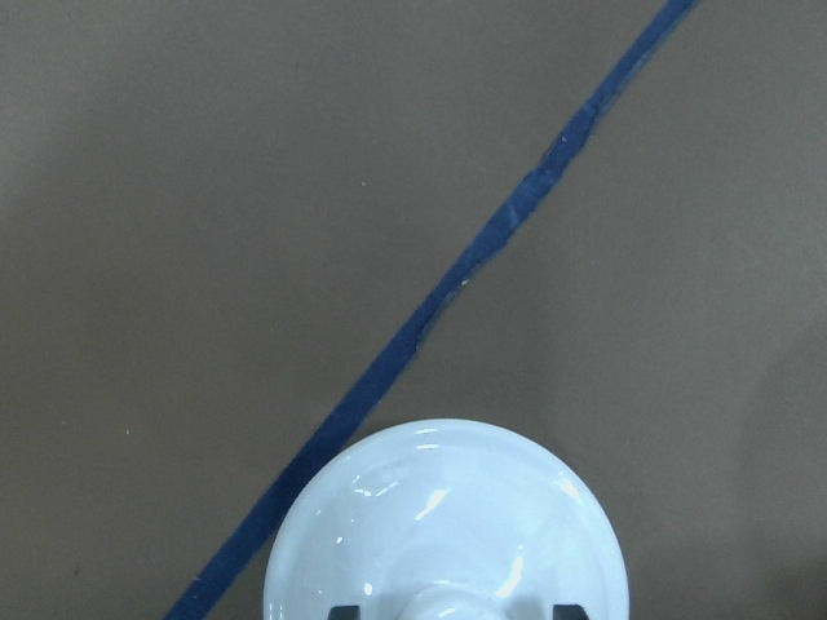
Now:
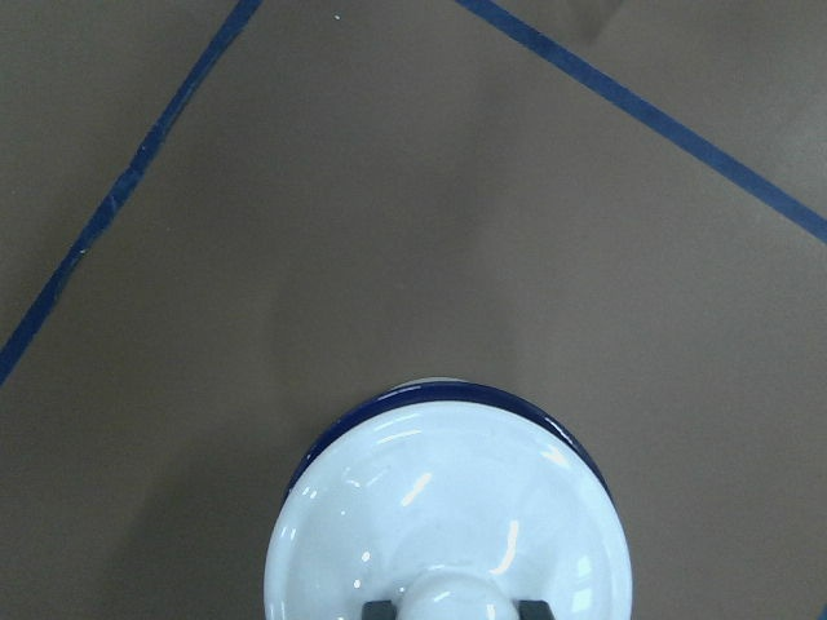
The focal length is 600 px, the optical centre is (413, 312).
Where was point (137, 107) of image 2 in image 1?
[559, 79]
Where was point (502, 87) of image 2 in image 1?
out of view
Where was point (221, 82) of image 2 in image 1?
[683, 56]
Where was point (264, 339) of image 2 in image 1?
[724, 438]
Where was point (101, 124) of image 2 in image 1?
[503, 98]
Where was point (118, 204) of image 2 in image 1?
[519, 218]
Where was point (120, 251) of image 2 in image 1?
[519, 287]
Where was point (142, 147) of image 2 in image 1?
[563, 138]
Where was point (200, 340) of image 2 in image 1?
[630, 431]
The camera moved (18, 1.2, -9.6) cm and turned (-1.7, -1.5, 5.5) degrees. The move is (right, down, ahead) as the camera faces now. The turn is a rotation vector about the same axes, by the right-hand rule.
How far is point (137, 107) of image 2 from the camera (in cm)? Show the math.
Same point in image 1: (559, 79)
Lens distortion: small
With the camera's turn undone = (559, 79) rotated by (1.7, 1.5, -5.5) degrees = (553, 43)
Disparity in x = 553 - 137 = 416 px
Pixels from centre = 553 - 413 = 140 px
Depth = (focal length * move right - pixels from centre * move ahead) / disparity = (600 * 18 - 140 * (-9.6)) / 416 = (10800 - (-1344)) / 416 = 12144 / 416 = 29.2 cm
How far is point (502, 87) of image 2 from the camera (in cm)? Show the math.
Same point in image 1: out of view, so can't triangulate
Depth ~ 28.8 cm
